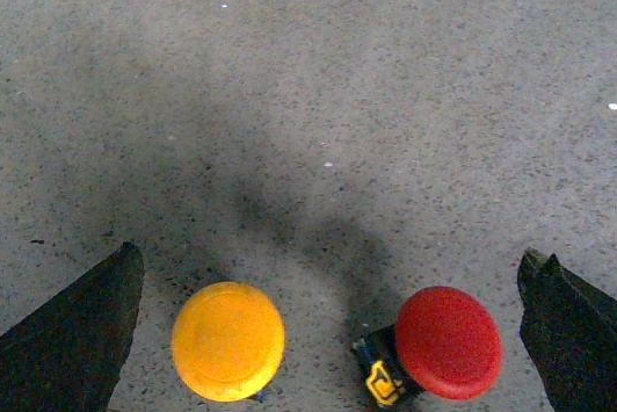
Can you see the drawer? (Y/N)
N
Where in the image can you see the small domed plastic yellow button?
column 229, row 341
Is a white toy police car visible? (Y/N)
N
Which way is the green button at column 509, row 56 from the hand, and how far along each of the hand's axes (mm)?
I don't see the green button anywhere in the frame.
